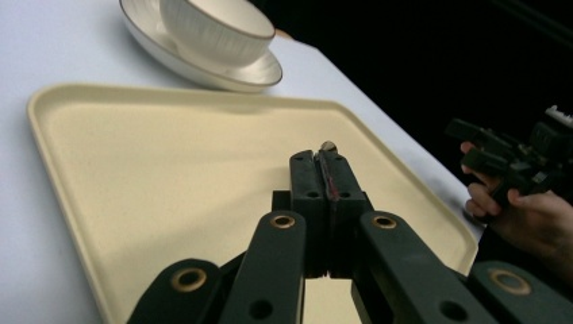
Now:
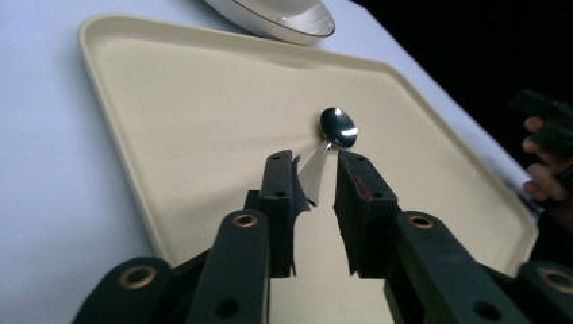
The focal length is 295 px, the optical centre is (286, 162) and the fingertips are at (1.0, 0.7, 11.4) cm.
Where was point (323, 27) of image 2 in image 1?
[271, 75]
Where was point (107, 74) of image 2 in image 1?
[56, 141]
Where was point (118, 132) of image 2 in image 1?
[65, 199]
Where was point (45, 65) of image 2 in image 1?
out of view
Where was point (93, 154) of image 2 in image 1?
[40, 221]
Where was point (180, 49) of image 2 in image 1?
[131, 109]
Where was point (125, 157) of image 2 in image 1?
[71, 222]
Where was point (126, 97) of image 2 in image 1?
[75, 162]
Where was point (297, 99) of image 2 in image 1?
[249, 144]
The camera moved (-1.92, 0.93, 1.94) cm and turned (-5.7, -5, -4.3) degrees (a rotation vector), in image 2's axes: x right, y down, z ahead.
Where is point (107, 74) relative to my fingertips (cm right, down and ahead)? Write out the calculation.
Same point in image 1: (56, 141)
Lens distortion: small
Without the rotation = (56, 141) rotated by (5.7, 5, 4.3) degrees = (95, 98)
Parallax in y = 98 - 74 = 24 px
Pixels from centre = 98 - 162 = -64 px
Depth = (focal length · move down - pixels from centre · move ahead) / parallax = (295 · 0.93 - (-64) · 1.94) / 24 = (274.35 - (-124.16)) / 24 = 398.51 / 24 = 16.6 cm
Right of the camera = (x - centre x) · depth / focal length = (107 - 286) · 16.6 / 295 = -10.1 cm
Down from the camera = (y - centre y) · depth / focal length = (74 - 162) · 16.6 / 295 = -5.0 cm
Offset = (right, down, depth) - fingertips = (-10.1, -5.0, 16.6) - (1.0, 0.7, 11.4) = (-11.1, -5.7, 5.2) cm
Is that point where the fingertips would close? no
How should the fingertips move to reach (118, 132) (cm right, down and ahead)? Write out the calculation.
Same point in image 1: (65, 199)
Lens distortion: small
Without the rotation = (65, 199) rotated by (5.7, 5, 4.3) degrees = (103, 154)
Parallax in y = 154 - 132 = 22 px
Pixels from centre = 154 - 162 = -8 px
Depth = (focal length · move down - pixels from centre · move ahead) / parallax = (295 · 0.93 - (-8) · 1.94) / 22 = (274.35 - (-15.52)) / 22 = 289.87 / 22 = 13.2 cm
Right of the camera = (x - centre x) · depth / focal length = (118 - 286) · 13.2 / 295 = -7.5 cm
Down from the camera = (y - centre y) · depth / focal length = (132 - 162) · 13.2 / 295 = -1.3 cm
Offset = (right, down, depth) - fingertips = (-7.5, -1.3, 13.2) - (1.0, 0.7, 11.4) = (-8.5, -2.0, 1.8) cm
Is that point where the fingertips would close? no
